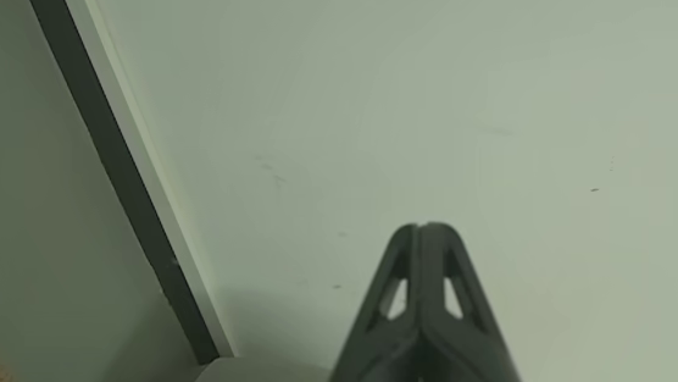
Operator: Give me the range from the camera to the spot at [388, 178]. Reply in plain English.
Robot: Close to 671 mm.
Operator: Along the viewing direction, how far away is the spot at [99, 201]? Reply in plain English.
Robot: Around 776 mm.
Operator: Which is nearest the camera out of the spot at [289, 121] and the spot at [593, 151]? Reply in plain English.
Robot: That would be the spot at [593, 151].
Operator: Estimate the real-world distance between the spot at [388, 178] and the spot at [593, 151]. Reply in plain English.
Robot: That's roughly 228 mm.
Operator: distance from camera to the spot at [60, 133]? Reply in plain English.
Robot: Maybe 718 mm.
Operator: How far do you reckon the spot at [312, 234] is from the spot at [99, 201]? Reply in plain English.
Robot: I get 274 mm.
Operator: Work out how far the spot at [426, 194] is from the camera's viewpoint. Reply in plain English.
Robot: 671 mm, roughly.
